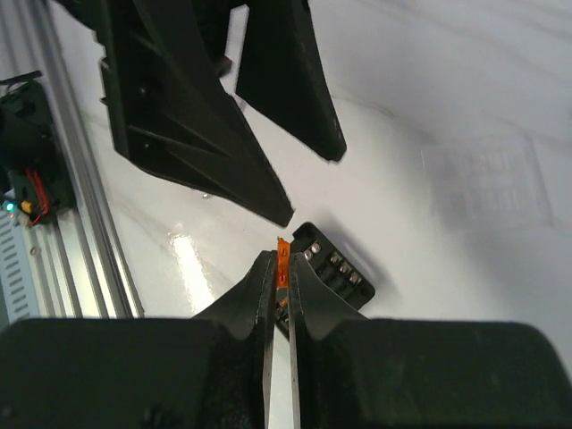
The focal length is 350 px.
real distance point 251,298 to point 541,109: 14.3in
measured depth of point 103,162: 16.9in
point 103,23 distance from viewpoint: 4.3in
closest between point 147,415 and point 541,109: point 147,415
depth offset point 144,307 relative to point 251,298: 11.1in
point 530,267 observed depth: 11.8in
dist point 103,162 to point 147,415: 18.3in
